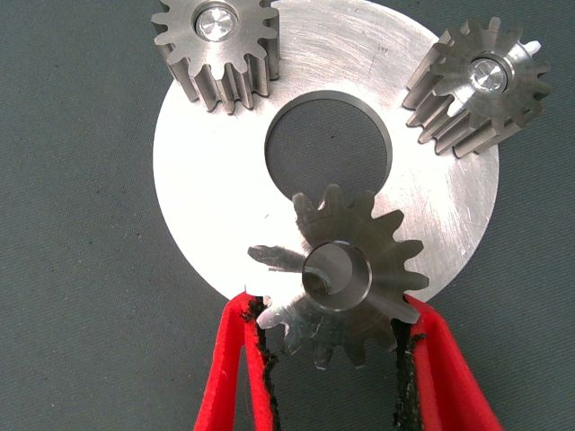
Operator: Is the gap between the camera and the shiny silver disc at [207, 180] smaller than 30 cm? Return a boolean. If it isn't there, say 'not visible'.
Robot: True
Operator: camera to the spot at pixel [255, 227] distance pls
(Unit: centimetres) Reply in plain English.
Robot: About 12.9 cm.
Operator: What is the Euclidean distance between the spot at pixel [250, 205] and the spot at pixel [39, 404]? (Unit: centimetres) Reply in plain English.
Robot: 10.5 cm or so.
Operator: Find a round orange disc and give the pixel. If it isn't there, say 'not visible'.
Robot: not visible
